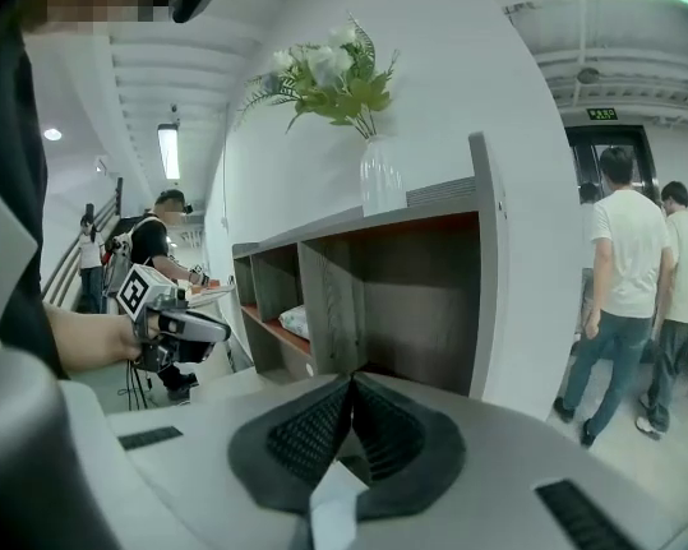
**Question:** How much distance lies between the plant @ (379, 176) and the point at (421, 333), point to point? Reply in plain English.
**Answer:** 24.9 cm or so.

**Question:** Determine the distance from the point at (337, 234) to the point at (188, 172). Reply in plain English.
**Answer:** ~397.3 cm

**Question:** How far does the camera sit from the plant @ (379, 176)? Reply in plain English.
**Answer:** Roughly 23.0 cm.

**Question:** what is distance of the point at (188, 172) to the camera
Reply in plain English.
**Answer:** 259.8 cm from the camera.

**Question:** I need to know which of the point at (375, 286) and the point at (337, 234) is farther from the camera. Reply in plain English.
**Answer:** The more distant is the point at (375, 286).

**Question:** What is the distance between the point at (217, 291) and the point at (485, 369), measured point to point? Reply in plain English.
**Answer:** Roughly 165.4 cm.

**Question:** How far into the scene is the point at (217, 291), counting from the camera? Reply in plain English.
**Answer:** Its depth is about 135.7 cm.

